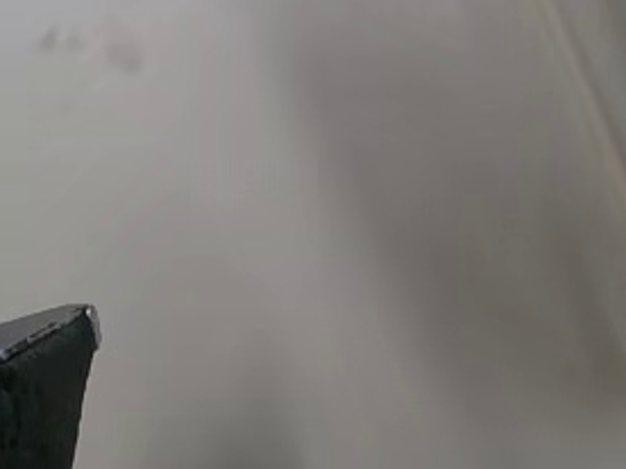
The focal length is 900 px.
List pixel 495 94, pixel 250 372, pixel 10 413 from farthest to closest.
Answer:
pixel 495 94, pixel 250 372, pixel 10 413

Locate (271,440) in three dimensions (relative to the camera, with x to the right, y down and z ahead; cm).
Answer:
(-0.6, 3.2, 13.7)

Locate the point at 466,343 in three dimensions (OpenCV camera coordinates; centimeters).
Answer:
(2.7, 1.9, 15.9)

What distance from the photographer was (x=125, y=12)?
0.183 metres

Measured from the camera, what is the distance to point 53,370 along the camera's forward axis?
8.6 cm

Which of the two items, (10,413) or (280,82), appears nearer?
(10,413)

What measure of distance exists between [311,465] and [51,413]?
6.1cm

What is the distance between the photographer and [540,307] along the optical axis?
6.64 inches

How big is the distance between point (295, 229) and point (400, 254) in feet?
0.066

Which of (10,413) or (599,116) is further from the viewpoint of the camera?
(599,116)

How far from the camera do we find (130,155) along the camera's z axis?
16.3cm

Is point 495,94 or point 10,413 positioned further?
point 495,94

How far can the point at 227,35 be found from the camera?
0.615 ft

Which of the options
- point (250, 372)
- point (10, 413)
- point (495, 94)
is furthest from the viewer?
point (495, 94)

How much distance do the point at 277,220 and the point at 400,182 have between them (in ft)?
0.094

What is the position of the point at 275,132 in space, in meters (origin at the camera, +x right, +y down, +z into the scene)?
(-0.007, -0.020, 0.176)

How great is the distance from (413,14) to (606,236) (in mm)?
68

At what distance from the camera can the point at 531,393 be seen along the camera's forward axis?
15.6 cm

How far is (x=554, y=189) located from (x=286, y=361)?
0.246 feet

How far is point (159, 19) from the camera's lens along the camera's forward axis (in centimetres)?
18.5

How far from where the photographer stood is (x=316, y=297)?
0.156 m

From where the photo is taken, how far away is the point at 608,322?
170 millimetres

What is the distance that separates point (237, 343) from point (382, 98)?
0.070 metres
